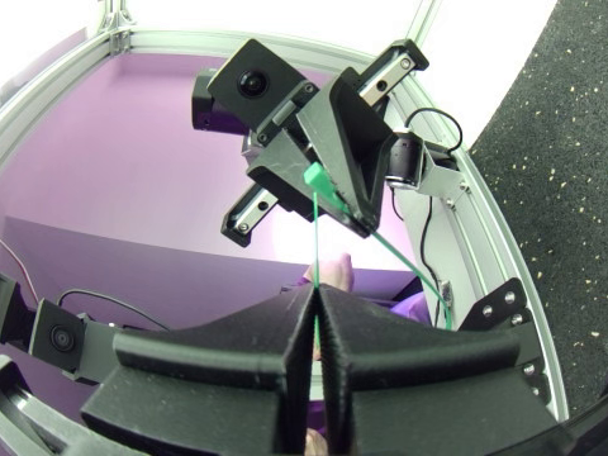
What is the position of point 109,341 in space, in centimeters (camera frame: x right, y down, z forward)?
(-13.2, 7.8, 15.2)

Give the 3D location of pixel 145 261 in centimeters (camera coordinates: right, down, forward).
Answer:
(-83.8, 18.4, 134.9)

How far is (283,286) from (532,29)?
1.51m

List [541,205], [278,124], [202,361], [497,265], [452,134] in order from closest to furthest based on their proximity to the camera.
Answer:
[202,361] → [278,124] → [541,205] → [497,265] → [452,134]

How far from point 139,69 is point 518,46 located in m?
3.05

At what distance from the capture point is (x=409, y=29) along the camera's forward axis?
542 millimetres

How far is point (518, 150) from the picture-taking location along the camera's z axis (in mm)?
291

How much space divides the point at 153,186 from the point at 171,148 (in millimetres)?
339

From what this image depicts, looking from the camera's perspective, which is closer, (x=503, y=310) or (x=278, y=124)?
(x=278, y=124)

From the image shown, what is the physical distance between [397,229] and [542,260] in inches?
56.32

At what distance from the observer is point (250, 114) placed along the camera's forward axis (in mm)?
164

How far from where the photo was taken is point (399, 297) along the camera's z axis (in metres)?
1.76

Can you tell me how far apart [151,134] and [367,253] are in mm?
1601

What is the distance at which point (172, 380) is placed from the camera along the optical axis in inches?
1.80

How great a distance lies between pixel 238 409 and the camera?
0.04m

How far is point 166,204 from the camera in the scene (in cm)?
142.1

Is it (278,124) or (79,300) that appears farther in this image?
(79,300)

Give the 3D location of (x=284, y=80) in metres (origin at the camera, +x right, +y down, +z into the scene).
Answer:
(-0.013, -0.087, 0.155)

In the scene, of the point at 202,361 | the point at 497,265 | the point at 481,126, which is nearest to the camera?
the point at 202,361

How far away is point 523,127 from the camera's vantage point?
279 mm

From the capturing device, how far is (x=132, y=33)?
0.50 meters

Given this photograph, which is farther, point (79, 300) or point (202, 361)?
point (79, 300)

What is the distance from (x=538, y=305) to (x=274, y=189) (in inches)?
12.47
